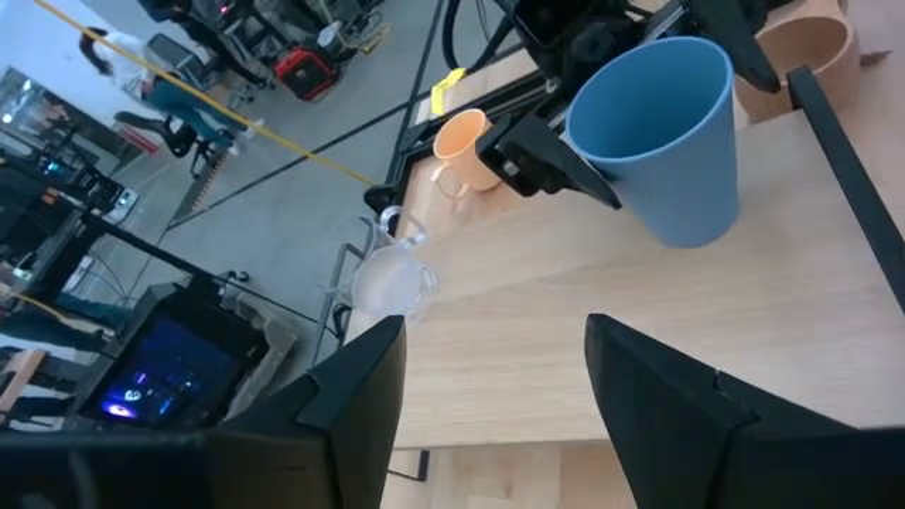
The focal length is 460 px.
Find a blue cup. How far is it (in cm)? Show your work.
Location: (648, 120)
Endpoints: (648, 44), (655, 234)
Size in pixels = sqrt((655 - 648)^2 + (234 - 44)^2) = 190 px
Physical size ≈ 10.8 cm
Distance = focal length * physical size / size in pixels = 460 * 10.8 / 190 = 26.1 cm
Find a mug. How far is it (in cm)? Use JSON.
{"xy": [460, 133], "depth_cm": 64.4}
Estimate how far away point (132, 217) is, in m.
4.940
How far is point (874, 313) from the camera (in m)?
0.217
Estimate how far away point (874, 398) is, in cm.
20.2
